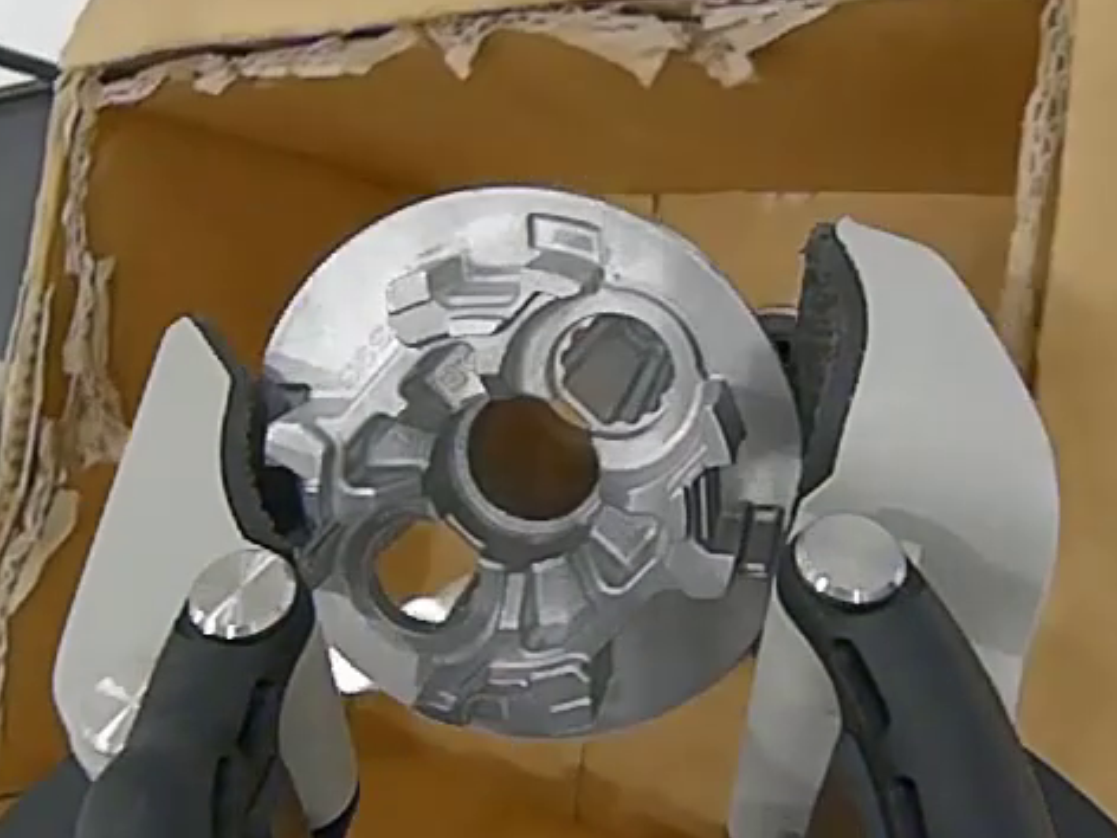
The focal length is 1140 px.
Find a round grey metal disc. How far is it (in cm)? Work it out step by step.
Pixel: (517, 491)
Edge pixels: (532, 190), (532, 735)
Apparent size = 735 - 190 = 545 px
Physical size ≈ 5.8 cm
Distance = focal length * physical size / apparent size = 1140 * 5.8 / 545 = 12.1 cm
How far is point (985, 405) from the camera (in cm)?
10.1
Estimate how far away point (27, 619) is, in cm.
33.5
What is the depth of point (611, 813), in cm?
36.4
